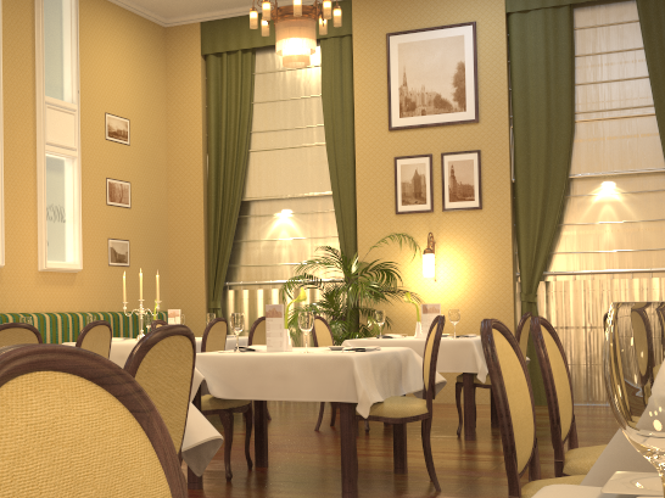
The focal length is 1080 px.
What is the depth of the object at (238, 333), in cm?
628.7
